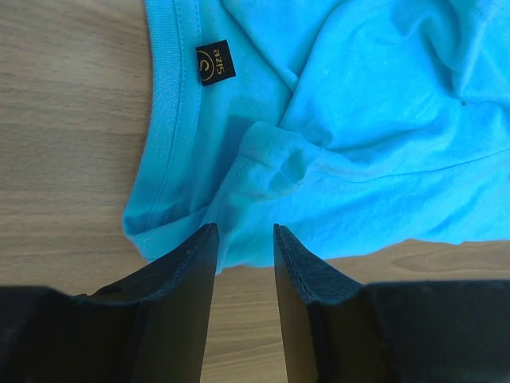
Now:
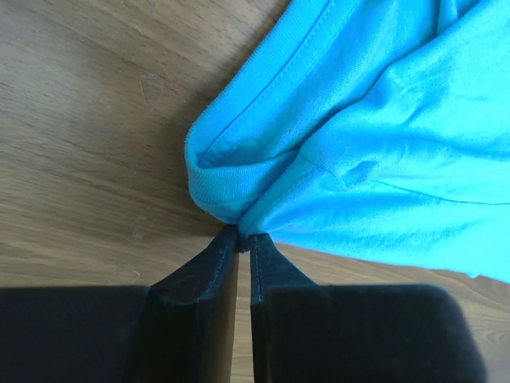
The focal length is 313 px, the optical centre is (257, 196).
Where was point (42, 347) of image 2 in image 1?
on the gripper
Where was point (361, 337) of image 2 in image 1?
on the gripper
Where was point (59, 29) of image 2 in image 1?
[93, 253]
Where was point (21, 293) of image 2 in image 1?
on the gripper
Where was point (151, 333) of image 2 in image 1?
on the gripper
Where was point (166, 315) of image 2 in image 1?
on the gripper
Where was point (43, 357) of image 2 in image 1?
on the gripper
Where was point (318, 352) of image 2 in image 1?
on the gripper
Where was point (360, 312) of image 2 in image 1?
on the gripper
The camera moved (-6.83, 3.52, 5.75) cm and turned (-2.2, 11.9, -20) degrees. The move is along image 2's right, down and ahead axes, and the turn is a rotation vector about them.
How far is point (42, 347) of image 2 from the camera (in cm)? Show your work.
Same point in image 1: it moves with the camera, so can't triangulate
Depth ≈ 3.1 cm
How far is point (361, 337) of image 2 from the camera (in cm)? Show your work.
Same point in image 1: it moves with the camera, so can't triangulate
Depth ≈ 3.1 cm
